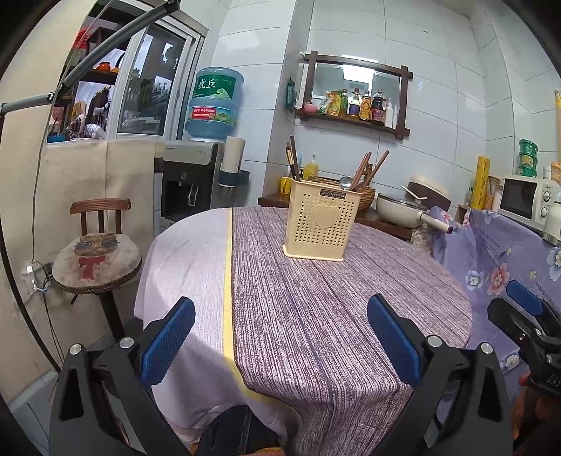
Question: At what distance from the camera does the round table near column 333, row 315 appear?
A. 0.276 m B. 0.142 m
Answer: A

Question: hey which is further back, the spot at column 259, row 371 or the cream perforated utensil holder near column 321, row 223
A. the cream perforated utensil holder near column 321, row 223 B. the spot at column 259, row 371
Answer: A

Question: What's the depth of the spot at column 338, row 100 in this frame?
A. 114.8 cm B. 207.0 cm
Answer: A

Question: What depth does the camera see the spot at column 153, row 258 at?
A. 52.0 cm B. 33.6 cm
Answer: B

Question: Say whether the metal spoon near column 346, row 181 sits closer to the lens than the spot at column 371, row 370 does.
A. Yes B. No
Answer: B

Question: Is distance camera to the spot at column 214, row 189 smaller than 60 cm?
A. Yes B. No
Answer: B

